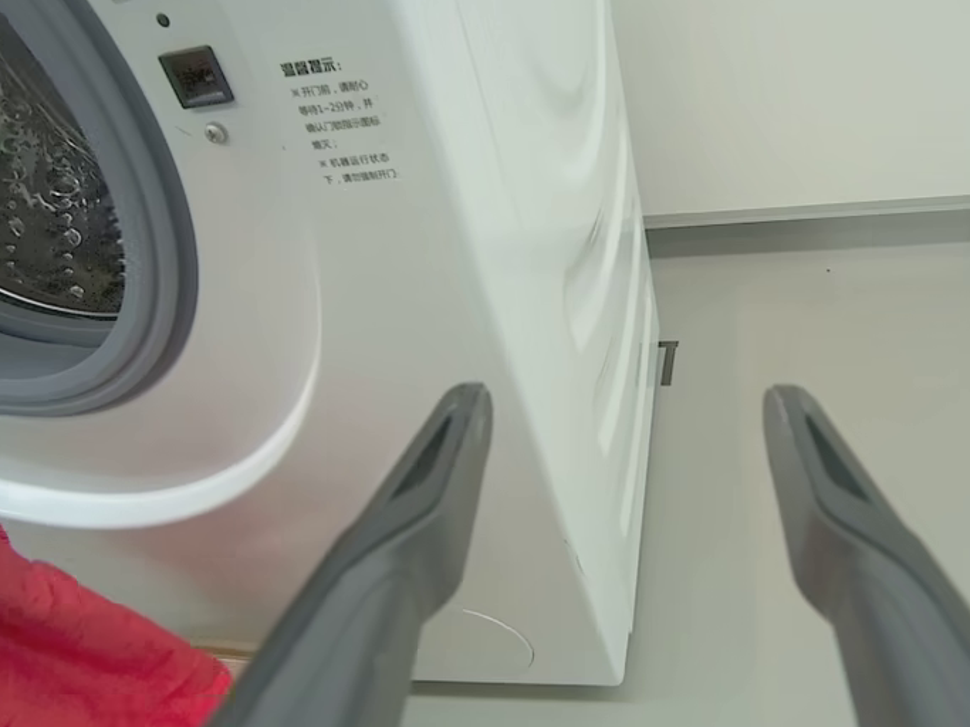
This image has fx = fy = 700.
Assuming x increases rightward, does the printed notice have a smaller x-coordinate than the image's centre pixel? yes
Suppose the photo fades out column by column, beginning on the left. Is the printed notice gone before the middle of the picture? yes
